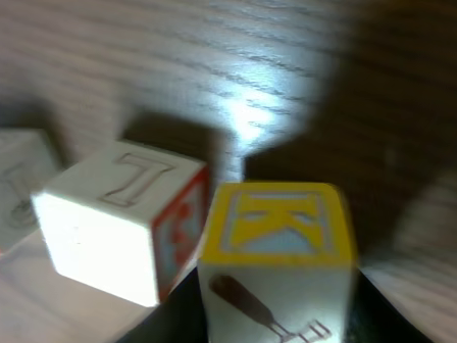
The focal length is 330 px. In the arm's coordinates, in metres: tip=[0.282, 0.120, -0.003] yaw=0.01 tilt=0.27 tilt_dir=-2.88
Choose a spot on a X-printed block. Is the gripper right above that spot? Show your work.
X-printed block: at (1, 163)
Spot straight below the gripper: (280, 257)
Error right in the picture: about -0.084 m
Error up in the picture: about 0.028 m
Picture right, in the arm's axes = (cos(yaw), sin(yaw)) = (cos(0.01), sin(0.01)) = (1.000, 0.010)
Picture up, in the arm's axes = (-sin(yaw), cos(yaw)) = (-0.010, 1.000)
Move = error right * picture right + error up * picture up = -0.084 * (1.000, 0.010) + 0.028 * (-0.010, 1.000) = (-0.084, 0.027) m
New position = tip + move = (0.282, 0.120) + (-0.084, 0.027) = (0.198, 0.147) m
Length of the move = sqrt((-0.084)^2 + 0.027^2) = 0.088 m
Lined up (within 0.02 m)? 0.088 >= 0.02, so no
